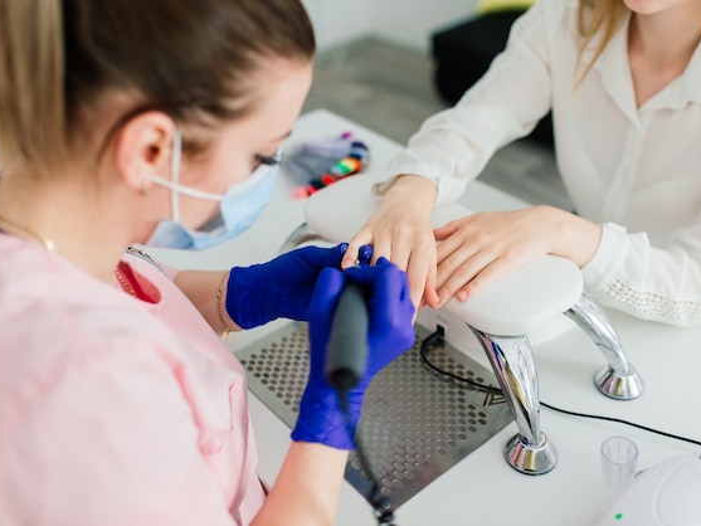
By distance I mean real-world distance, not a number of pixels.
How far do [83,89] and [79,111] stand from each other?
2 centimetres

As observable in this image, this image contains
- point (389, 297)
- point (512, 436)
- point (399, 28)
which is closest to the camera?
point (389, 297)

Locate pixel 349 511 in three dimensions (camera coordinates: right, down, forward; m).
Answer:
(0.00, 0.27, 0.79)

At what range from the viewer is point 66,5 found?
1.75 feet

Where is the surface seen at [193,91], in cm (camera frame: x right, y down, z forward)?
(-12, -13, 57)

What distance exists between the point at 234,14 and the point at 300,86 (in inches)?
4.1

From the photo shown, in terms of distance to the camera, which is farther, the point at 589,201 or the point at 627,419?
the point at 589,201

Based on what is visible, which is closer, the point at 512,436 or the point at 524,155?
the point at 512,436

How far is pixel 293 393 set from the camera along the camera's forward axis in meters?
0.95

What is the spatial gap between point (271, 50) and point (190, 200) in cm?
16

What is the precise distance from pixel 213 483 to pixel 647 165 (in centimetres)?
91

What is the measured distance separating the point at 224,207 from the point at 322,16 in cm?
353

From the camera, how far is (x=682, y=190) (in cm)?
116

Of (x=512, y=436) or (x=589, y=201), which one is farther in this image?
(x=589, y=201)

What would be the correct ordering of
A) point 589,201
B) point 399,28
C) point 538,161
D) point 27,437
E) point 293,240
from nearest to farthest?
point 27,437, point 293,240, point 589,201, point 538,161, point 399,28

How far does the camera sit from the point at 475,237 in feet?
2.92

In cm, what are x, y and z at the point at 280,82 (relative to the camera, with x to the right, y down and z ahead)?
(-6, -15, 62)

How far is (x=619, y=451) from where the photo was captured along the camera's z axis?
0.76 m

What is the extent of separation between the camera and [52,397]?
0.51m

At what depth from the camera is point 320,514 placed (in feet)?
2.14

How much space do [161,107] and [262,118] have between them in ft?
0.31

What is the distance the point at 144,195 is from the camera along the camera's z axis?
640 millimetres

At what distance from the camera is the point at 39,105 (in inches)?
21.9
